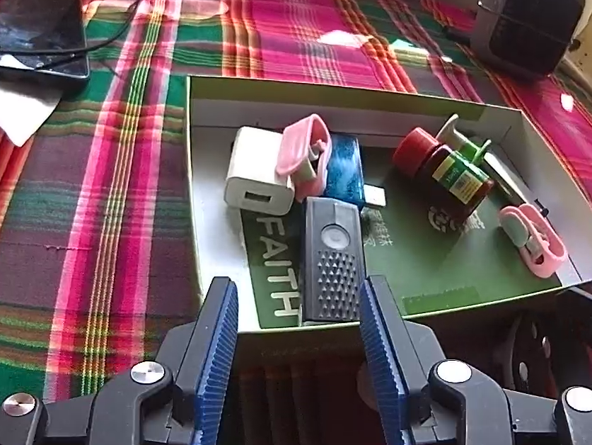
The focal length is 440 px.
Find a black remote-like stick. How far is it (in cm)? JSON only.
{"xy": [331, 261], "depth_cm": 17.4}
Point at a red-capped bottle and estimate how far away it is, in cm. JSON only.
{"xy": [441, 170], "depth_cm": 23.2}
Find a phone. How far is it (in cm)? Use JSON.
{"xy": [34, 27], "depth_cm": 25.3}
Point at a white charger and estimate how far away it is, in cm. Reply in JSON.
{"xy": [257, 176], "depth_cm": 20.2}
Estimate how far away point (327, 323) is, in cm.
15.5
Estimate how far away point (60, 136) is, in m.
0.219
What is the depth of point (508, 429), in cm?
6.0
